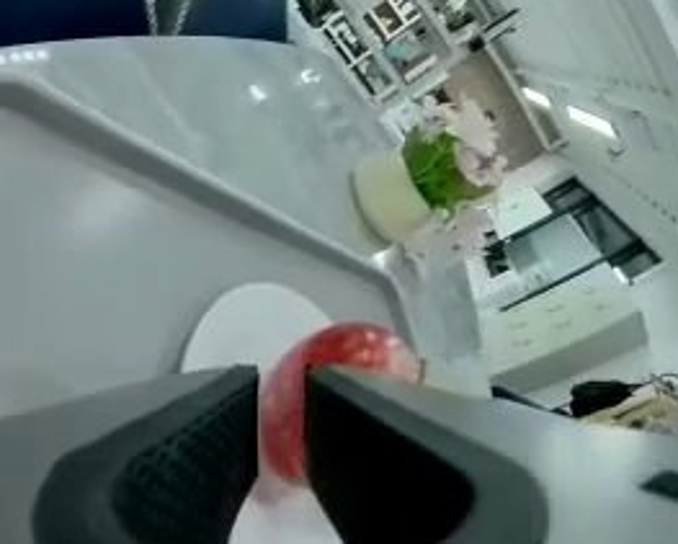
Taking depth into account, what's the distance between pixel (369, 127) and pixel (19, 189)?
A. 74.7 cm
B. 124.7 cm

A

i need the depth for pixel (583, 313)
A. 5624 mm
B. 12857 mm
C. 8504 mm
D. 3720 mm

D

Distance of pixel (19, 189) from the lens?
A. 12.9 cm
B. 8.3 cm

A

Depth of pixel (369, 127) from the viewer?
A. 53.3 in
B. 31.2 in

B

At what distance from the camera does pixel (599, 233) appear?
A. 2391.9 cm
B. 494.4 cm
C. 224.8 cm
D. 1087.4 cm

B

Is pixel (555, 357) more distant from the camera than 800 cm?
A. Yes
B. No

B

